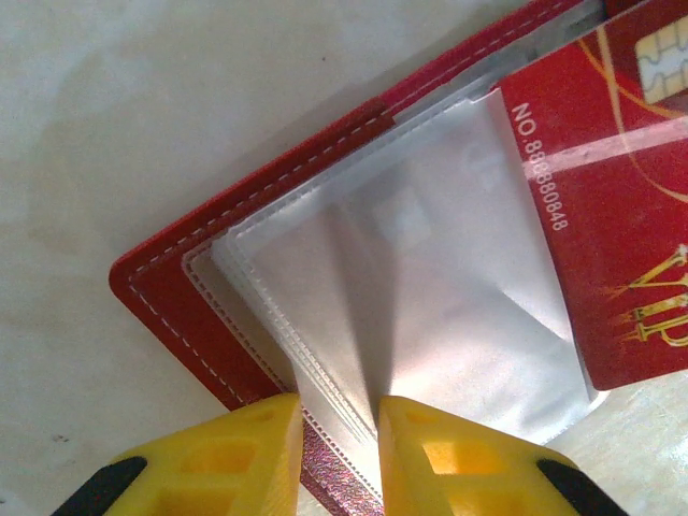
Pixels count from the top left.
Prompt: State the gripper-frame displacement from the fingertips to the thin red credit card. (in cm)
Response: right by 5, up by 4 and forward by 1

